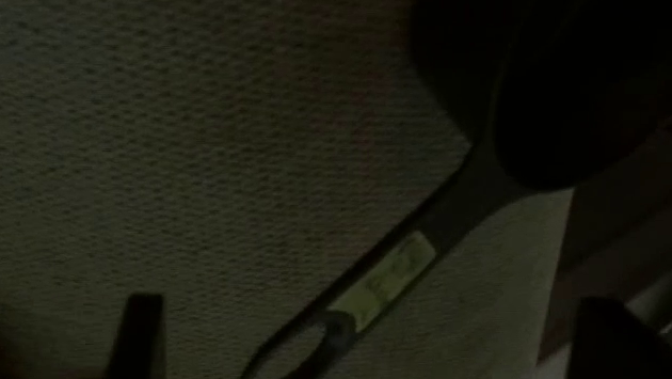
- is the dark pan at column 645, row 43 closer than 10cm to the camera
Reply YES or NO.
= NO
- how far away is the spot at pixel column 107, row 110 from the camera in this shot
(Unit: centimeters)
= 19.2
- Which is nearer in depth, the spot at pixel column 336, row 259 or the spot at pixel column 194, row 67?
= spot at pixel column 194, row 67
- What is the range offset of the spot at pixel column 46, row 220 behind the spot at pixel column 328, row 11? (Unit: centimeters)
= 3.3
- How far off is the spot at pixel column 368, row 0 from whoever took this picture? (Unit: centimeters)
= 18.8
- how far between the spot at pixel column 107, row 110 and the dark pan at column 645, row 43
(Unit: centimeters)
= 13.4
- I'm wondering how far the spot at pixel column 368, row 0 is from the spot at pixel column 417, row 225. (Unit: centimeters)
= 5.4
